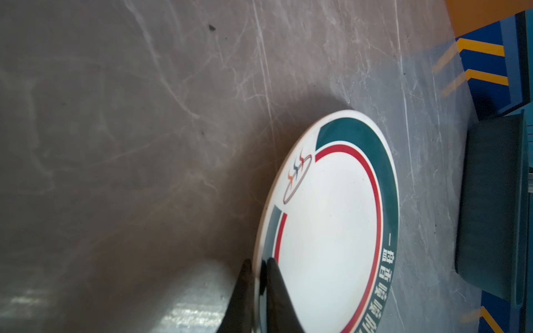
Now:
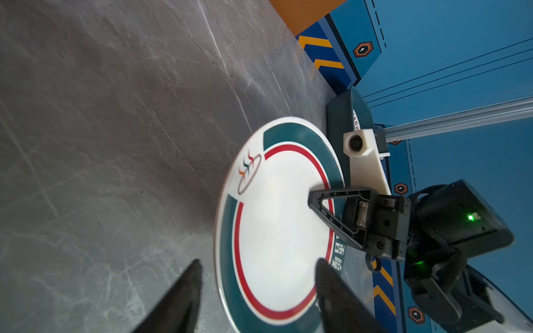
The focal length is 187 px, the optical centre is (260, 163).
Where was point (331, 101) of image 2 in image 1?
[478, 124]
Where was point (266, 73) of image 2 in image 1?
[428, 78]
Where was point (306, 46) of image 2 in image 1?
[463, 51]
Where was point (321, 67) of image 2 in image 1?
[471, 80]
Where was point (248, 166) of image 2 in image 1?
moved
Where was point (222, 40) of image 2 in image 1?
[404, 32]
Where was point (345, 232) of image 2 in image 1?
moved
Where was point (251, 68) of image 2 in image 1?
[418, 68]
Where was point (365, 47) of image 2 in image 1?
out of view
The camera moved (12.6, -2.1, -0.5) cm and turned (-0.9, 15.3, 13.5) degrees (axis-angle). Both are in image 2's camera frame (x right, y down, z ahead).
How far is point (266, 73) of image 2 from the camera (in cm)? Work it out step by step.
In image 1: (428, 78)
Lens distortion: small, but non-square pixels can throw off triangulation
Estimated depth: about 33.7 cm
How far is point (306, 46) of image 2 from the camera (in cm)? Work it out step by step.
In image 1: (463, 51)
Lens distortion: small, but non-square pixels can throw off triangulation
Estimated depth: about 47.5 cm
